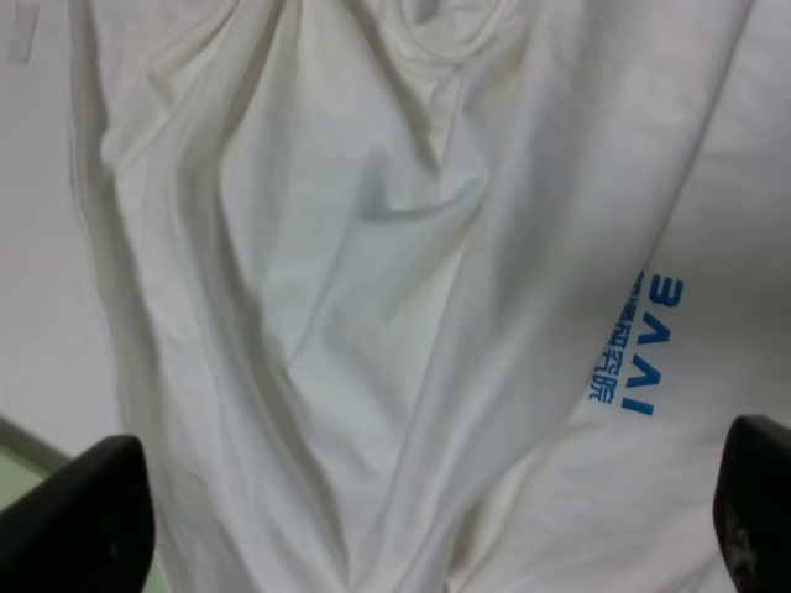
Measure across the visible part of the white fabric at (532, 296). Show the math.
True span ≈ 26.6 cm
Edge pixels: (104, 296), (769, 296)
Apparent span = 769 − 104 = 665 px
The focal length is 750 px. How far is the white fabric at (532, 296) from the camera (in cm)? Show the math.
Distance from the camera = focal length × true span ÷ apparent span = 750 × 26.6 ÷ 665 = 30.0 cm
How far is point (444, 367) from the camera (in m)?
0.28
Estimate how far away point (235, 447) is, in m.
0.30
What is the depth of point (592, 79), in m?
0.28
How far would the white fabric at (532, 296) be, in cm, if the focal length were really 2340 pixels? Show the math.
Distance from the camera = focal length × true span ÷ apparent span = 2340 × 26.6 ÷ 665 = 93.6 cm
